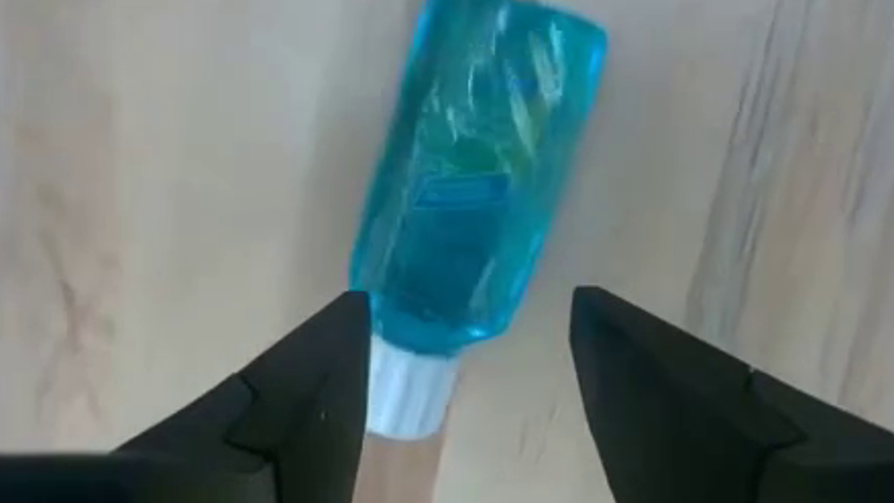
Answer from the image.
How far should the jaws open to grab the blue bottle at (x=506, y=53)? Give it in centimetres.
4 centimetres
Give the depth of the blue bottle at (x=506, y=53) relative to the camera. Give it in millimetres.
124 millimetres
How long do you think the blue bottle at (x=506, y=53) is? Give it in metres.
0.09 metres
